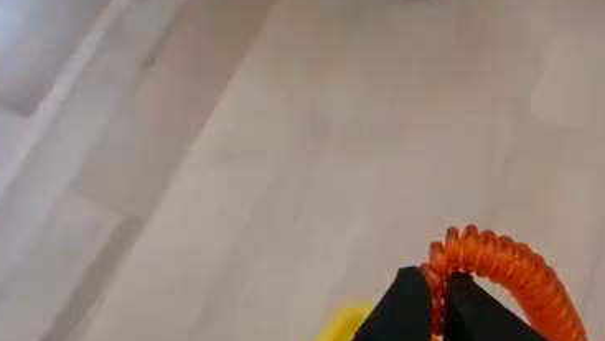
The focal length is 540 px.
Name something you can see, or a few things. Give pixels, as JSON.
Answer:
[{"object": "orange coiled ring", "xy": [508, 282]}]

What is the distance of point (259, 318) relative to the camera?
0.737 feet

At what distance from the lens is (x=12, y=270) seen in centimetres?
25.7

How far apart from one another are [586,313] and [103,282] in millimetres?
206

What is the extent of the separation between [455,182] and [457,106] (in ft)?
0.13

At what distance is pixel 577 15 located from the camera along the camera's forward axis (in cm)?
25.7

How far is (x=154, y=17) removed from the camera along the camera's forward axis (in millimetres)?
306

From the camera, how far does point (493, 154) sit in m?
0.23

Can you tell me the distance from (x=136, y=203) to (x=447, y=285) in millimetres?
194

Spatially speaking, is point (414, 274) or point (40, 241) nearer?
point (414, 274)

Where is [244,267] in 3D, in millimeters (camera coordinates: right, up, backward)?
(-24, -43, -236)

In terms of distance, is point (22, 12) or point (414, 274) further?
point (22, 12)

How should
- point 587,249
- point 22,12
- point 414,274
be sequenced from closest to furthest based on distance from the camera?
point 414,274 < point 587,249 < point 22,12

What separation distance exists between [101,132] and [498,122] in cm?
19.3

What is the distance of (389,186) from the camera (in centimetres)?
23.8

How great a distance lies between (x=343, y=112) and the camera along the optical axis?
0.849 ft

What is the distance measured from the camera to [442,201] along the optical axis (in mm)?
230

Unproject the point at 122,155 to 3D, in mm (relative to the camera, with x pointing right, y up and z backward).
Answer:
(-85, 7, -272)
